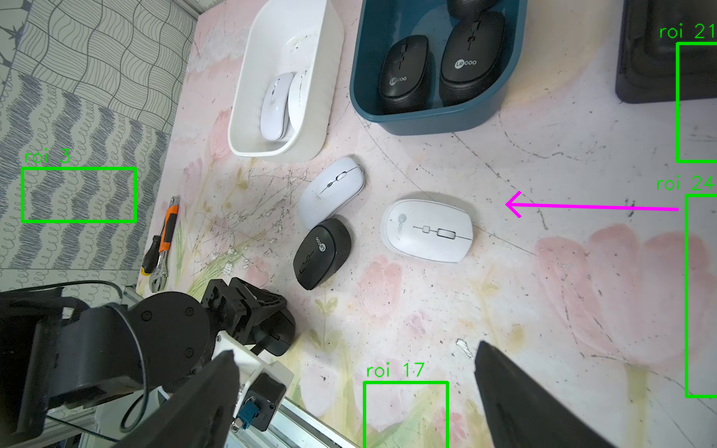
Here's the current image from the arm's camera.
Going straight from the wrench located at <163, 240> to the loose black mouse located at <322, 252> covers 46.1 centimeters.
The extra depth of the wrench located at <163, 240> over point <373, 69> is 25.1 centimeters.
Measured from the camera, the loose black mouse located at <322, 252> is 31.2 centimeters away.
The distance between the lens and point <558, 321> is 21.3 centimeters.
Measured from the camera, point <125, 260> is 64.7 centimeters away.
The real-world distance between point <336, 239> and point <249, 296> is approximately 12.0 centimeters.
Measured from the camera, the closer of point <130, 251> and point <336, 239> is point <336, 239>.
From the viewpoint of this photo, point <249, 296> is 29.6 centimeters away.
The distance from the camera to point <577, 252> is 21.4 centimeters.
